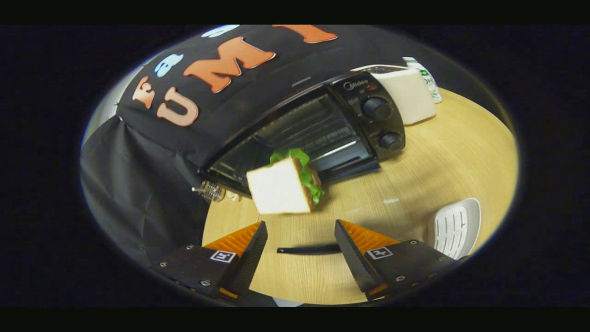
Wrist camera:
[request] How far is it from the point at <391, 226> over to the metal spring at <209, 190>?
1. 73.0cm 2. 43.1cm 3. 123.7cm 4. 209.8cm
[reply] 1
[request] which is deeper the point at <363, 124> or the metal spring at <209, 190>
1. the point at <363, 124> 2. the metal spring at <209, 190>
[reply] 2
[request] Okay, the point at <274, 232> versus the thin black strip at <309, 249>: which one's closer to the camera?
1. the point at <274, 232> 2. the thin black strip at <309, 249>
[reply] 2
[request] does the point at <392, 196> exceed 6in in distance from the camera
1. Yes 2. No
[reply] 1
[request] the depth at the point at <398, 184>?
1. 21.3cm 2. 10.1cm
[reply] 1
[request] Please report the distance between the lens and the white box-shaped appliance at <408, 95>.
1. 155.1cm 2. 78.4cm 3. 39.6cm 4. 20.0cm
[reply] 4
